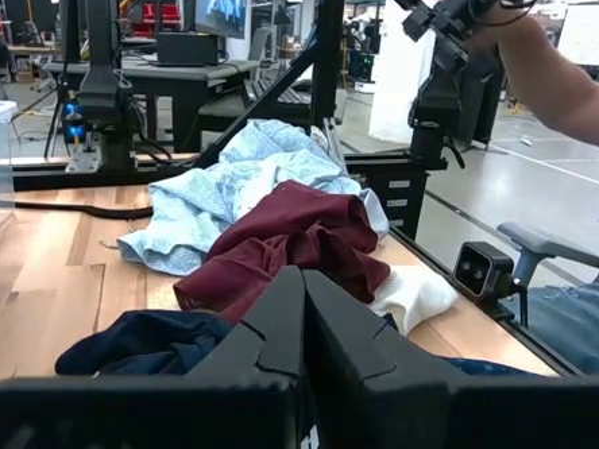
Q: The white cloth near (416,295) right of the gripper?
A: yep
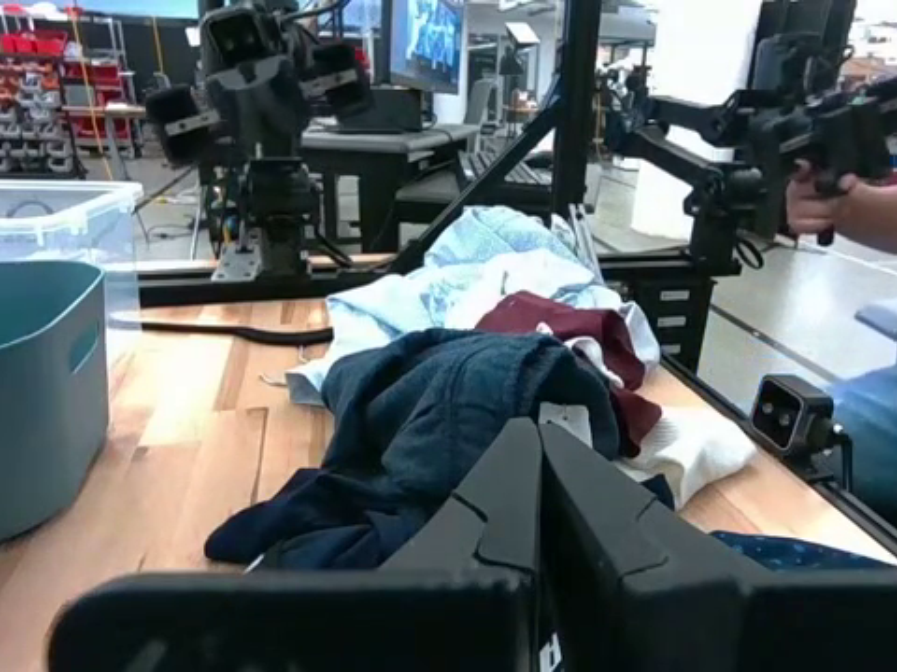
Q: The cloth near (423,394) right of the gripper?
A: nope
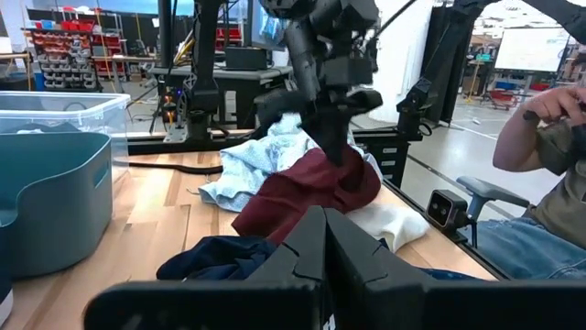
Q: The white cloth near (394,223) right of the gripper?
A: yep
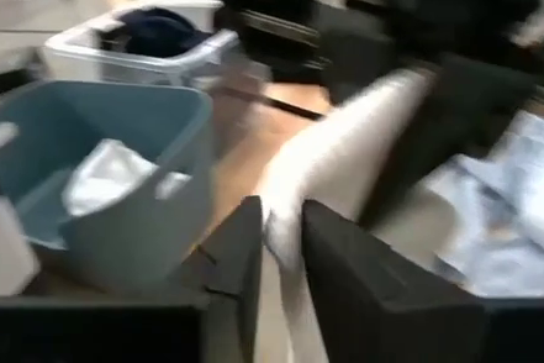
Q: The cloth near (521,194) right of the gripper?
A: yep
